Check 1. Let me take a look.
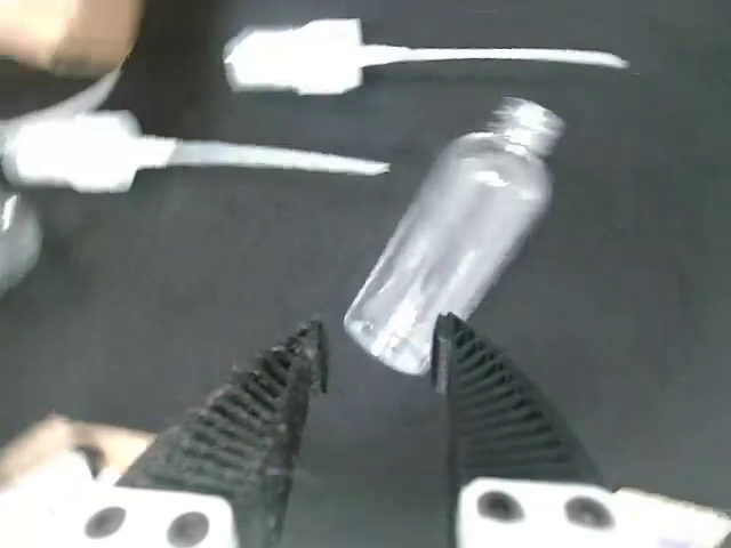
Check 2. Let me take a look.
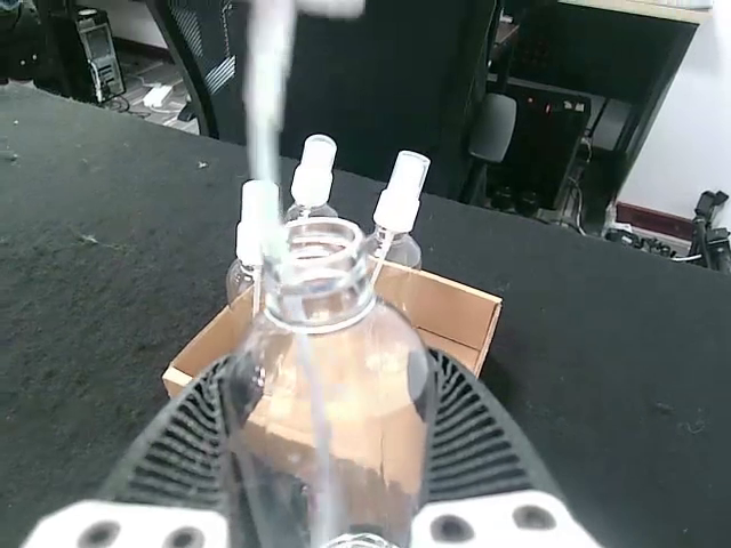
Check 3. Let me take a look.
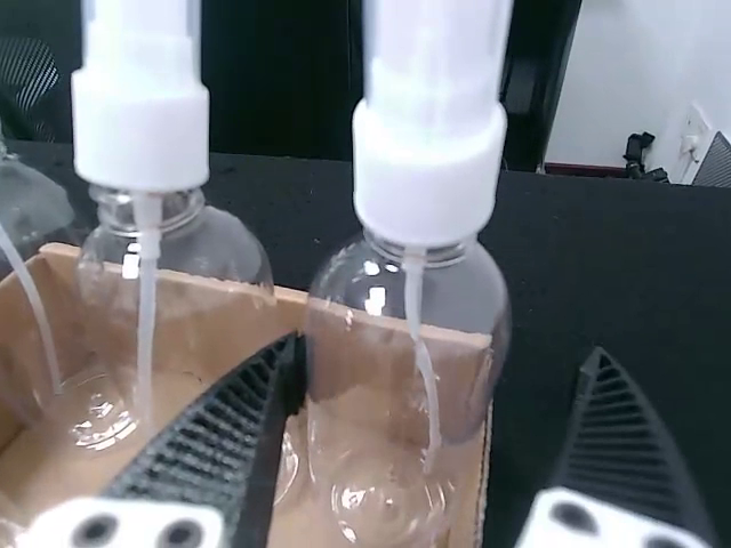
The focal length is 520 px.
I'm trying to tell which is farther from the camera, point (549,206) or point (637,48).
point (637,48)
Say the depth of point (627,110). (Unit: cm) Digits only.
139.8
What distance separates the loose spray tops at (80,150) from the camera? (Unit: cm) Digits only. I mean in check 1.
19.4
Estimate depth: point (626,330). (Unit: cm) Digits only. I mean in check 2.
37.2
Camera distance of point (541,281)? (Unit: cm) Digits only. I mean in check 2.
40.7
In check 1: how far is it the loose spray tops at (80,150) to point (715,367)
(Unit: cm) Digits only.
30.2
